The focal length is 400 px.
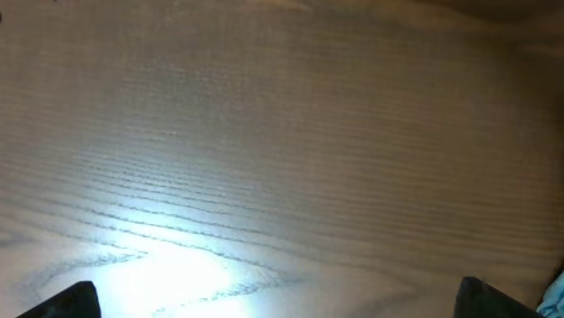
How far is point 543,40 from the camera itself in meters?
0.27

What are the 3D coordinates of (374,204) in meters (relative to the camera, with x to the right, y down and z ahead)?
(0.064, 0.032, 0.279)

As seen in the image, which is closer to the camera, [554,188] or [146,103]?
[146,103]

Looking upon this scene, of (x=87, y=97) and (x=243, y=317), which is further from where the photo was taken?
(x=243, y=317)

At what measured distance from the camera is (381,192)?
10.94 inches

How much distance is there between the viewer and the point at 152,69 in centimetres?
25.8

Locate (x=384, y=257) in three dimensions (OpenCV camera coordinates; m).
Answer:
(0.072, 0.070, 0.285)

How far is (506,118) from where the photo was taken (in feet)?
0.90

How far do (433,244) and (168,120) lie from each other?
0.20m

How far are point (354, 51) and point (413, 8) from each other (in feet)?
0.15

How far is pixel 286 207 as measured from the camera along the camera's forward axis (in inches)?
10.86

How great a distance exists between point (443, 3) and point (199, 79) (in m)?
0.17

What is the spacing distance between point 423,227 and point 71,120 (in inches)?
9.84

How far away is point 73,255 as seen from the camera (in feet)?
0.90

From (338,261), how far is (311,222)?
35 millimetres

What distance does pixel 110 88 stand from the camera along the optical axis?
0.848 feet

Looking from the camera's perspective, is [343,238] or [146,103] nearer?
[146,103]

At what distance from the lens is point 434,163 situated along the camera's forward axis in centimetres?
27.7

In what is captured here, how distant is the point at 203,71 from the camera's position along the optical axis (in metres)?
0.26

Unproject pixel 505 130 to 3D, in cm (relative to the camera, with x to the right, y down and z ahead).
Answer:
(15.2, -1.9, 27.6)

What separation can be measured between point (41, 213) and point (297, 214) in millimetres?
175
